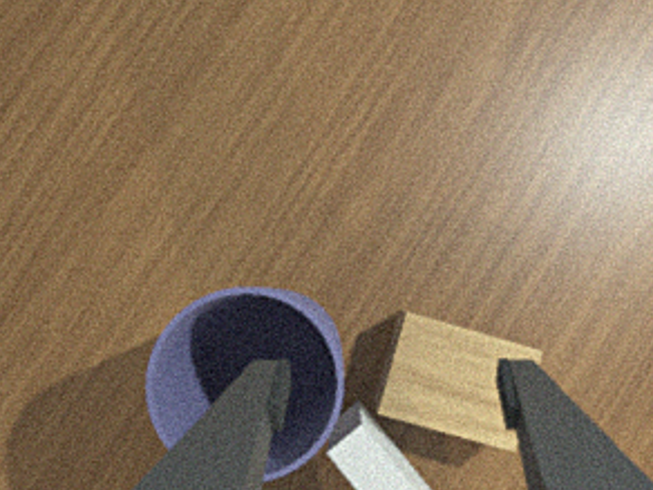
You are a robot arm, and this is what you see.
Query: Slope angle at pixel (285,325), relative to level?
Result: ~0 deg
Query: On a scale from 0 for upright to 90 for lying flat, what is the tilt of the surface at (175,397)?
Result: ~0 deg
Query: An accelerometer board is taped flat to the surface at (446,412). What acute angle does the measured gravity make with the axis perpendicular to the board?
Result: ~0 deg
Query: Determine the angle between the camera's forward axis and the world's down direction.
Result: ~4 deg
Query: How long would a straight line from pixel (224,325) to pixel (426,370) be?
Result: ~11 centimeters
